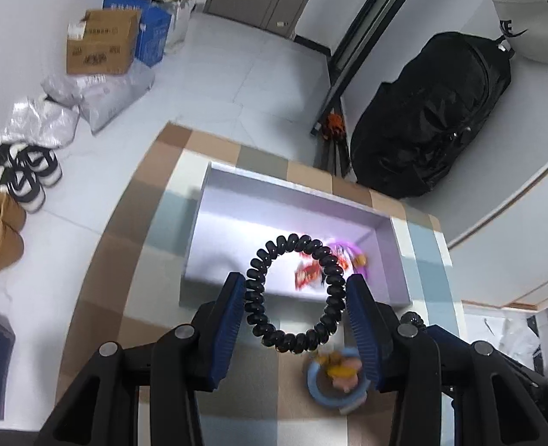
In camera coordinates, pixel (420, 40) has a depth of 686 millimetres.
Measured from the camera, pixel (303, 216) is 249 millimetres away.
The direct distance between pixel (364, 391) and pixel (516, 175) works out to 443 millimetres.
The camera sees pixel (205, 20) at a depth of 1651 millimetres.
Measured from the camera, the closer of pixel (364, 391) and pixel (484, 116) is pixel (364, 391).
